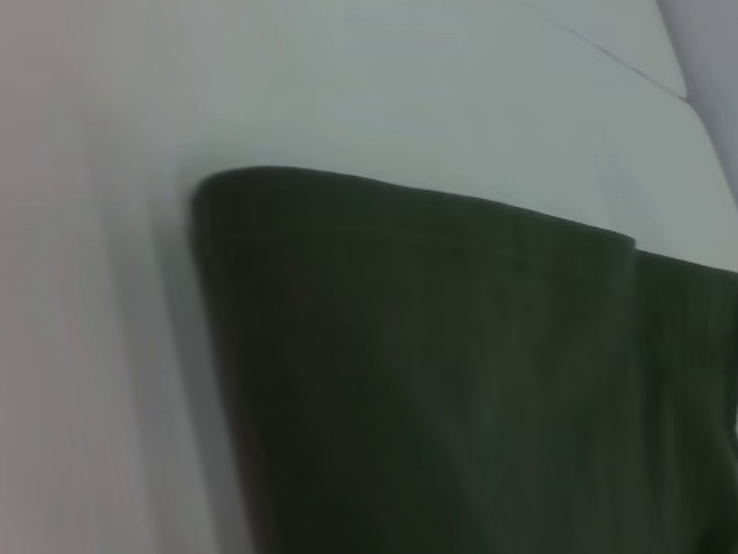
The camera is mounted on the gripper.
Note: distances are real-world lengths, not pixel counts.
[INFO] the point at (289, 165) ↔ the point at (735, 127) distance: 21.7 in.
[INFO] the point at (221, 227) ↔ the point at (556, 202) distance: 9.5 in.
[INFO] the point at (436, 176) ↔ the point at (141, 114) distance: 5.6 in.
[INFO] proximity winner the point at (436, 176) vs the point at (221, 227): The point at (221, 227).
[INFO] the point at (212, 27) vs the point at (556, 202) farther: The point at (556, 202).
[INFO] the point at (289, 165) distance from lens: 11.2 in.
[INFO] further back: the point at (141, 114) or the point at (735, 127): The point at (735, 127).
